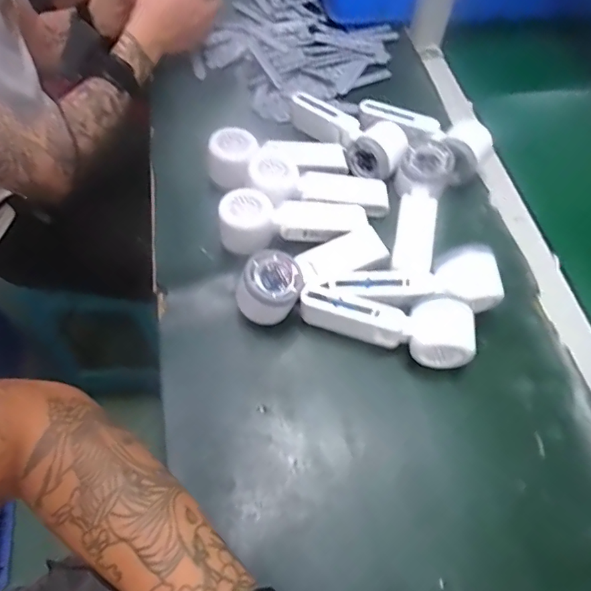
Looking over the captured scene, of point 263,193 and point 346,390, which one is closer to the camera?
point 346,390

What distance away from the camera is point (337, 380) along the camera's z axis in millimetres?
450

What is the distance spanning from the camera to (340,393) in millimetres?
444

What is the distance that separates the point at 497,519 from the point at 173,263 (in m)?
0.398

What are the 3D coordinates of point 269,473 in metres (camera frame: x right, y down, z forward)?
(-0.023, 0.158, 0.396)

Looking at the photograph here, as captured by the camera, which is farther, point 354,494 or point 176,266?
point 176,266

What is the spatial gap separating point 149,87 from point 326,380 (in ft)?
1.578

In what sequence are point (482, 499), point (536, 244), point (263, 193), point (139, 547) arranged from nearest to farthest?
1. point (139, 547)
2. point (482, 499)
3. point (263, 193)
4. point (536, 244)

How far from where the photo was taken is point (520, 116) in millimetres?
1033

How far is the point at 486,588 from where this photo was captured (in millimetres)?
356

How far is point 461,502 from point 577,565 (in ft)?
0.320

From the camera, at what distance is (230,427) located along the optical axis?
416mm

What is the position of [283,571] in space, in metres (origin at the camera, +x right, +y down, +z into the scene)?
(-0.010, 0.225, 0.358)

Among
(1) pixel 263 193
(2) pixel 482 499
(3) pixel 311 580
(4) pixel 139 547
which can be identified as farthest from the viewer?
(1) pixel 263 193

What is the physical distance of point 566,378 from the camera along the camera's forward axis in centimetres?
44.5

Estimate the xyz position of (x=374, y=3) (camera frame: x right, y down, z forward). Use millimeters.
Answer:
(117, -433, 735)

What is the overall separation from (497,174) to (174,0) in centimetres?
45.9

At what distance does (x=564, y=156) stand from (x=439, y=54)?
48.7 centimetres

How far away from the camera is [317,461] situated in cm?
40.6

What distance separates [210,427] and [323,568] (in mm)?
151

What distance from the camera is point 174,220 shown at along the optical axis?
540mm

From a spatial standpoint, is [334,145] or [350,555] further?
[334,145]

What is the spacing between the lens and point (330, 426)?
0.426 m
